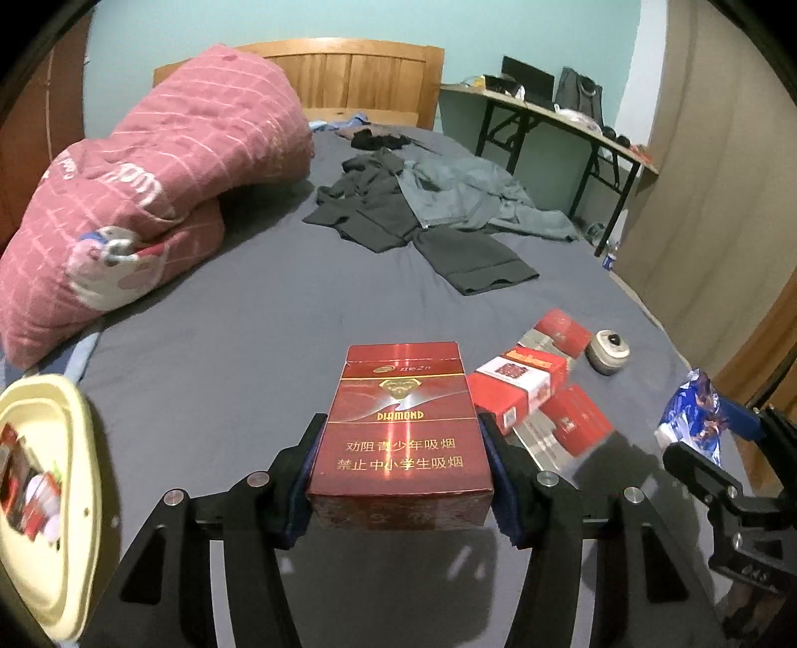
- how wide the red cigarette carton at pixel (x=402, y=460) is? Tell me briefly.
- Just about 5.4 centimeters.
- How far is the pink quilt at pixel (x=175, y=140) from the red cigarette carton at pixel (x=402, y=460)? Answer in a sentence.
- That's roughly 42.0 centimeters.
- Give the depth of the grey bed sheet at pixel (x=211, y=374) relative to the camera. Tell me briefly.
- Estimated at 23.7 centimeters.
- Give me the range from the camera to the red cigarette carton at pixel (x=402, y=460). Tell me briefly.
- Somewhere near 9.0 centimeters.
